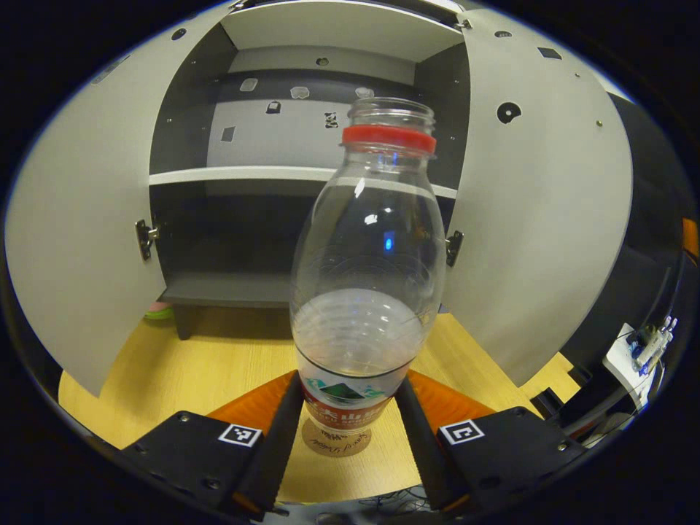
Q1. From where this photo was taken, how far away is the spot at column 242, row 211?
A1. about 49.0 centimeters

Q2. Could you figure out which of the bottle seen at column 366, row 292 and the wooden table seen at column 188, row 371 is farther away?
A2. the wooden table

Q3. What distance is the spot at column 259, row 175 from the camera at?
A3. about 25.5 centimeters

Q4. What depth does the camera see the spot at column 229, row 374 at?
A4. about 28.5 centimeters

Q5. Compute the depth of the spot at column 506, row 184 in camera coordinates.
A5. about 22.1 centimeters

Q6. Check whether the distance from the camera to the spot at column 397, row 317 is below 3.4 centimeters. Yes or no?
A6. no

